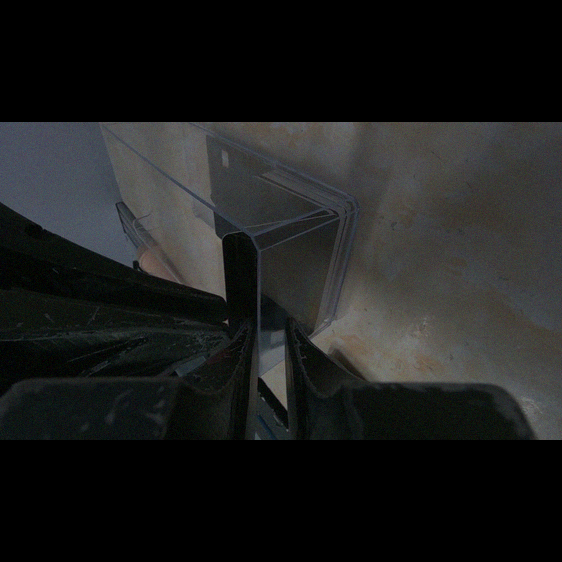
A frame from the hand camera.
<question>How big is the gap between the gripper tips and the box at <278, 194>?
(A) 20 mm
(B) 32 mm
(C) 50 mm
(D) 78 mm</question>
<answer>D</answer>
